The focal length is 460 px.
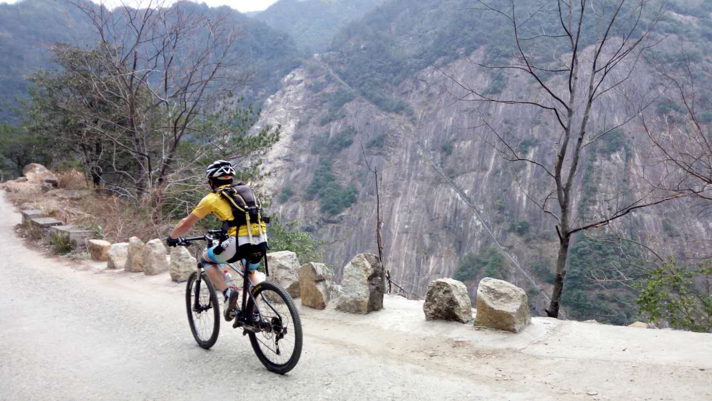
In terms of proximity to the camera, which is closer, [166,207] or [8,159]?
[166,207]

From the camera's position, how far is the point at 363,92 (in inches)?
2714

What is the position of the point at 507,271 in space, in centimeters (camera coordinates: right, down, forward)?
(1224, 575, 3750)

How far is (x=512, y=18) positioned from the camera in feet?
23.4

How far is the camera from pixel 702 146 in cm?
694

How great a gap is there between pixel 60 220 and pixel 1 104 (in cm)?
5220

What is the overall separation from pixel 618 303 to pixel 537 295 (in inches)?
426

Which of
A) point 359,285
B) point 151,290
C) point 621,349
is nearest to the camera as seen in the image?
point 621,349

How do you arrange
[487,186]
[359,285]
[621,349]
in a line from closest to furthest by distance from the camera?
[621,349] → [359,285] → [487,186]

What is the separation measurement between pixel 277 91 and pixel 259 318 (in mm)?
73793

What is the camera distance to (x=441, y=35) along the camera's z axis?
6331 cm

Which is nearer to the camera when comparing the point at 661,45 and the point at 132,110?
the point at 132,110

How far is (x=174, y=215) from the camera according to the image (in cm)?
1427

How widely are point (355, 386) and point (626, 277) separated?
6.45 meters

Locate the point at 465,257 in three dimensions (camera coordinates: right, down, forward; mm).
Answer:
(9857, 5166, 41500)

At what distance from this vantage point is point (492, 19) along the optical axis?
1965 inches

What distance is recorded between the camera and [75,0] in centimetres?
1322

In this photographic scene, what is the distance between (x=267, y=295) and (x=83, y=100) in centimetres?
1993

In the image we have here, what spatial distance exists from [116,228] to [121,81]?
5.95 metres

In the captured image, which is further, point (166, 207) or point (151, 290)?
point (166, 207)

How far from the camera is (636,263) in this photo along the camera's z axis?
1329cm

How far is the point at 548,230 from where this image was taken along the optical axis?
41562 millimetres

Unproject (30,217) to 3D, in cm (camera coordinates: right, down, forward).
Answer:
(-928, 50, 1320)
